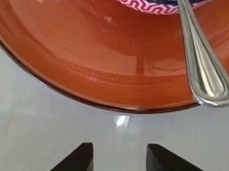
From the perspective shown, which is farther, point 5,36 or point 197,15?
point 197,15

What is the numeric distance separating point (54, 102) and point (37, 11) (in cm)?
7.2

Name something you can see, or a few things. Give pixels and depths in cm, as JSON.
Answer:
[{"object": "silver spoon", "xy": [199, 49], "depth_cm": 14.7}]

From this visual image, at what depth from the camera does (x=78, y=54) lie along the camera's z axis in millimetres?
221

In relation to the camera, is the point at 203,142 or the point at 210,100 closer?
the point at 210,100

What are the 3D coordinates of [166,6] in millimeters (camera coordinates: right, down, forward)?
(31, -48, 183)

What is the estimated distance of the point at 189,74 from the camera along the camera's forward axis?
14.5 centimetres

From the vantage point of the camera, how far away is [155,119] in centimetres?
23.8

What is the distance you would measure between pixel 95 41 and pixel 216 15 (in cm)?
10.0

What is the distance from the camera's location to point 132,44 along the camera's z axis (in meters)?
0.23

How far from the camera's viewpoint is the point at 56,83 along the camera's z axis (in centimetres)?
20.5

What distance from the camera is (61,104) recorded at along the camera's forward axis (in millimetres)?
230

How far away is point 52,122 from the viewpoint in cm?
22.7

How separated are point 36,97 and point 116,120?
67mm

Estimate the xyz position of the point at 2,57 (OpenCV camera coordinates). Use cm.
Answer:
(-9.0, -2.3, 22.8)

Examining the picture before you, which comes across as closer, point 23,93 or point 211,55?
point 211,55

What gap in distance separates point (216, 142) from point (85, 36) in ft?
0.45

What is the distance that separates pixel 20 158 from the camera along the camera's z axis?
0.724ft
